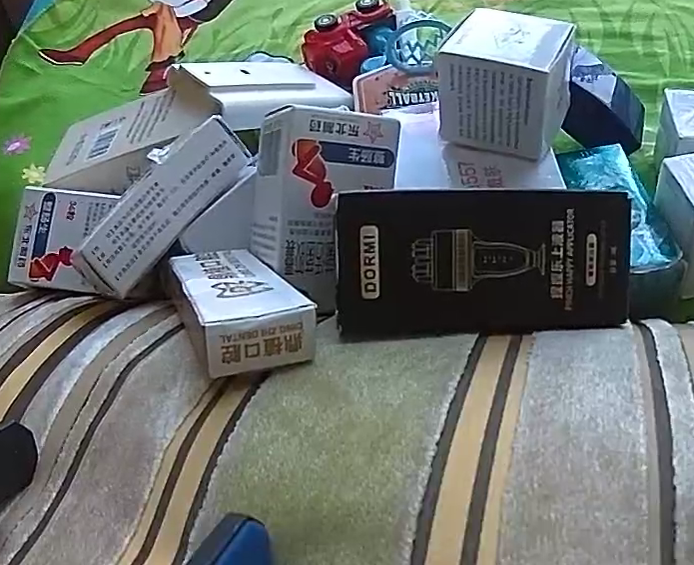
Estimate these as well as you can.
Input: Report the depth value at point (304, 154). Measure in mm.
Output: 201 millimeters.
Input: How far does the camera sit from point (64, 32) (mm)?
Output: 408 millimeters.
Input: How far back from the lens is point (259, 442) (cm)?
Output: 13.7 centimeters.
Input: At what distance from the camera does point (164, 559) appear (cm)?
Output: 11.9 centimeters.
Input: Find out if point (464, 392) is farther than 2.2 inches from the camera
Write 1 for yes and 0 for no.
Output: 1
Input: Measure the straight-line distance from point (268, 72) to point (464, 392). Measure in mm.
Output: 211 millimeters.
